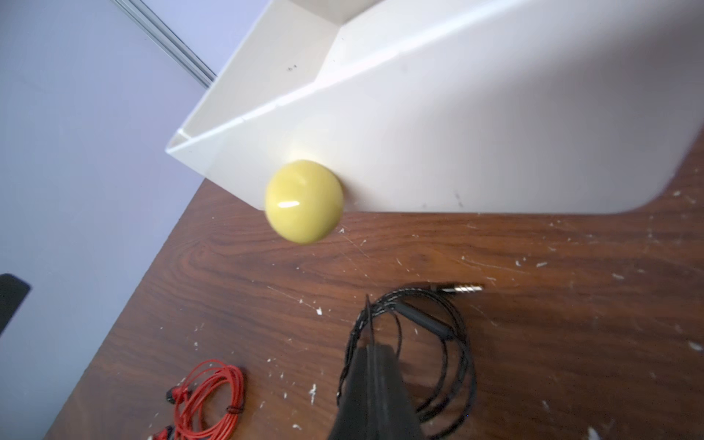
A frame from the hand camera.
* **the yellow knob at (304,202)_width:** 1in.
